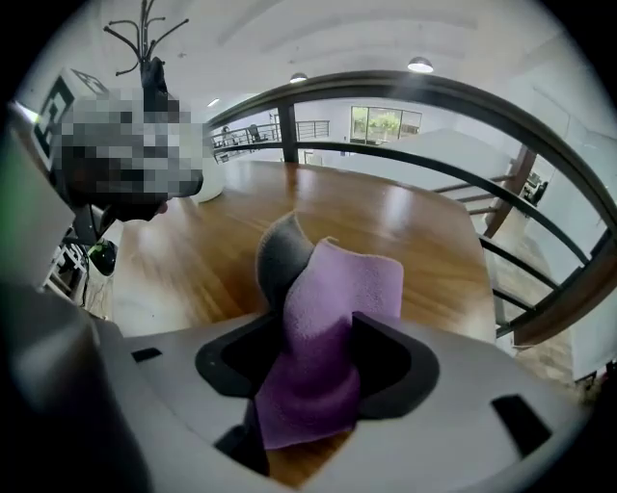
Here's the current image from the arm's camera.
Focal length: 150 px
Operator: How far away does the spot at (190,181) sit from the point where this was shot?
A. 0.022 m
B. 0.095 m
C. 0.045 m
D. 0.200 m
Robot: B
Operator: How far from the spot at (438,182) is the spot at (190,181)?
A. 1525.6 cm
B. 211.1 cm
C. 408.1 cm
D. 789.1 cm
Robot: B
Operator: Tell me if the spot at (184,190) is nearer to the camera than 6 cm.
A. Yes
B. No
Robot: B
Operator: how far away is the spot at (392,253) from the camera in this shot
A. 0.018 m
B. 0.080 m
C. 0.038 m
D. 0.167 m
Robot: D
